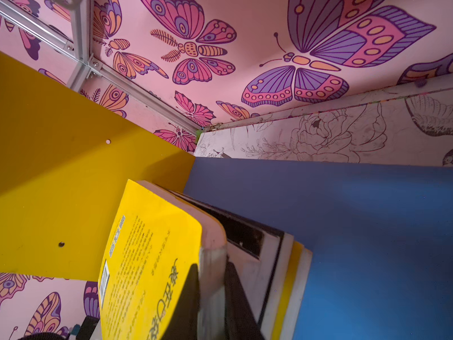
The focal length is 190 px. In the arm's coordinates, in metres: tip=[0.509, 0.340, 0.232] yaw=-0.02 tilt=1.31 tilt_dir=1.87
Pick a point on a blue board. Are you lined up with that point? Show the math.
Blue board: pixel (392, 225)
Going straight down, the gripper lands at: (250, 284)
Gap right in the picture ≈ 0.069 m
Gap up in the picture ≈ 0.022 m
Picture right, in the arm's axes = (cos(yaw), sin(yaw)) = (cos(-0.02), sin(-0.02)) = (1.000, -0.020)
Picture up, in the arm's axes = (-sin(yaw), cos(yaw)) = (0.020, 1.000)
Move = gap right * picture right + gap up * picture up = 0.069 * (1.000, -0.020) + 0.022 * (0.020, 1.000) = (0.069, 0.021) m
New position = tip + move = (0.509, 0.340) + (0.069, 0.021) = (0.578, 0.361) m
Distance to move = sqrt(0.069^2 + 0.021^2) = 0.072 m
Lined up (within 0.02 m)? 0.072 >= 0.02, so no
